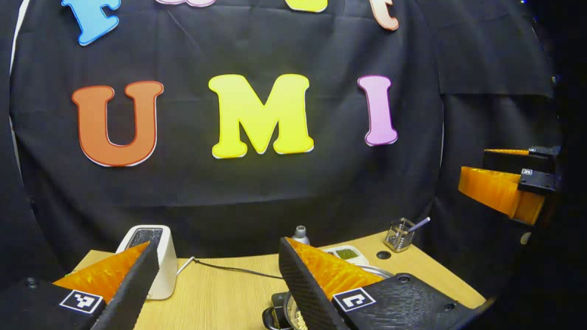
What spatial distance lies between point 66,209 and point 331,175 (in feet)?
3.043

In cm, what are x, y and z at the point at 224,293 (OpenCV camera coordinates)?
(-14.5, 37.7, 50.8)

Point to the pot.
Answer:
(294,313)

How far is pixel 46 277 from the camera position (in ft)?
1.344

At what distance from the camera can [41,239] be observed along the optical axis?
1.444 feet

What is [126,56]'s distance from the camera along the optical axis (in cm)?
51.3

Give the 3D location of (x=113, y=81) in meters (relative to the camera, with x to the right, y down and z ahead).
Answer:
(-0.518, -0.284, 0.509)

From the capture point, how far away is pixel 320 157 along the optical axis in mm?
798

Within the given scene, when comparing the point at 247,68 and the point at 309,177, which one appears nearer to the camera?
the point at 247,68

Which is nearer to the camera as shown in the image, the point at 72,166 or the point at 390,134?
the point at 72,166

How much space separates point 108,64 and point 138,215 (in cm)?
56.1

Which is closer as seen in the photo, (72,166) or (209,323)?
(209,323)

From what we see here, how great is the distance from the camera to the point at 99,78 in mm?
487

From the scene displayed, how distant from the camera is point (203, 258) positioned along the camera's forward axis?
694 mm

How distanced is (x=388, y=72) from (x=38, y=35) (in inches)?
54.69

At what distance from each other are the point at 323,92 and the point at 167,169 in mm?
582

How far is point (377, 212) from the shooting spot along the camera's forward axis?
0.910 meters

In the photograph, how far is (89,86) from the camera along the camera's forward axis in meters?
0.478
